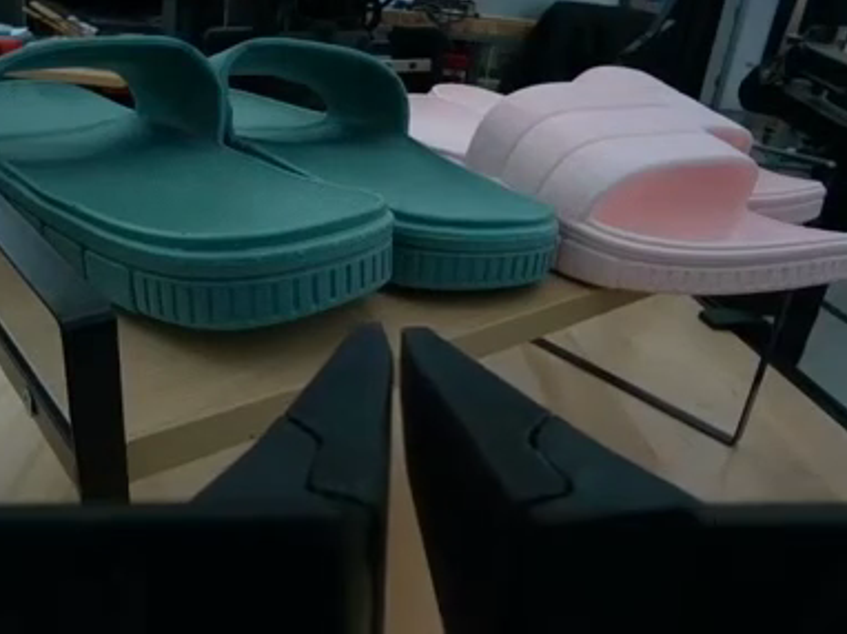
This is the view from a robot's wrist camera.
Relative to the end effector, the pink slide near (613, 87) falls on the right.
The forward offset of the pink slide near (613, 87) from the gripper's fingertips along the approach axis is 0.26 m.
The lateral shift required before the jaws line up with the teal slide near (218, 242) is 0.04 m to the left.
